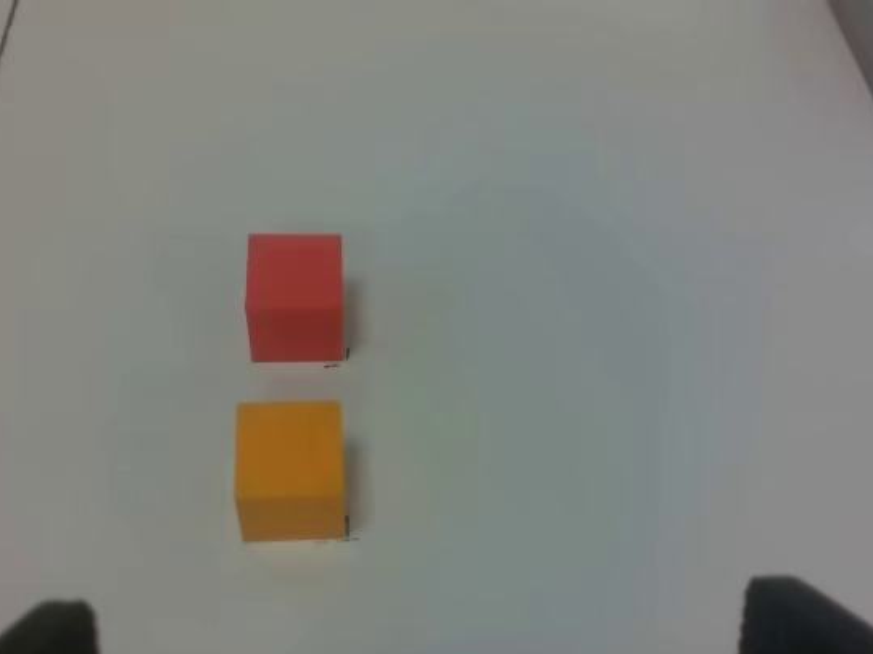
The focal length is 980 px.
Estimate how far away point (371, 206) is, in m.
0.499
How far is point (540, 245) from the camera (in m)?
0.487
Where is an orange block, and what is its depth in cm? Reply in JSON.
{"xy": [290, 487], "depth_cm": 36.0}
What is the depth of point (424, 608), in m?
0.375
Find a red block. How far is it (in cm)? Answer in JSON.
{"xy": [295, 269], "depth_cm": 41.9}
